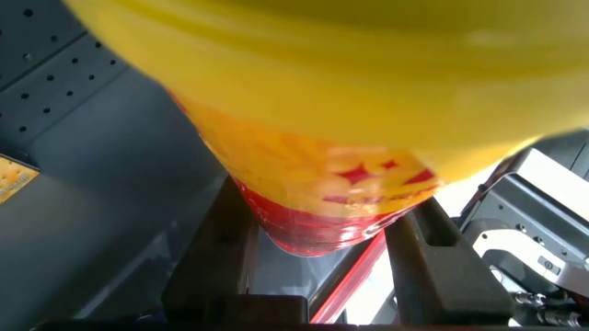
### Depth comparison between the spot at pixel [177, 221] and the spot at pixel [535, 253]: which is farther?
the spot at pixel [535, 253]

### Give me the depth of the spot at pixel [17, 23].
21.4 cm

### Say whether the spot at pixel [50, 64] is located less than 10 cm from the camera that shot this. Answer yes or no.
no

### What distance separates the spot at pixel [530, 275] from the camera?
37.3 cm

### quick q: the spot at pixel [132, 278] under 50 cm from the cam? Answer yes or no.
yes

